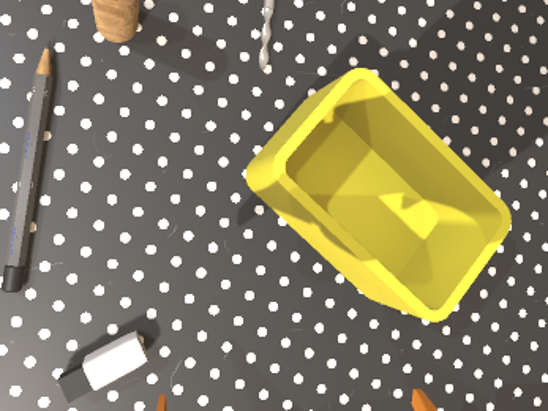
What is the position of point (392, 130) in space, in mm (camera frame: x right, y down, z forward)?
(64, -42, 258)

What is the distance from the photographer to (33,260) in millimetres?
229

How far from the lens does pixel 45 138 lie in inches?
9.09

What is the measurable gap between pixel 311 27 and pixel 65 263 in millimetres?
205

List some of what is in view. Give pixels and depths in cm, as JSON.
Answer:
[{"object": "bin", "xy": [381, 196], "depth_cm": 29.2}, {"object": "pencil", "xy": [27, 176], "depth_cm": 22.0}, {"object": "plug", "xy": [103, 365], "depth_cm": 22.4}]

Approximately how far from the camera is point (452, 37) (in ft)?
1.031

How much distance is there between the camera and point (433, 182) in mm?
276

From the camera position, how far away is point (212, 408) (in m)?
0.260

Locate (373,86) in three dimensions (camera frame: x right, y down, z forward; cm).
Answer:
(4.9, -6.2, 23.4)

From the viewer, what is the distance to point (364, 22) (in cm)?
29.4

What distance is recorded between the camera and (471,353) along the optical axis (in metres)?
0.314

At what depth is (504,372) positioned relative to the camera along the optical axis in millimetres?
322
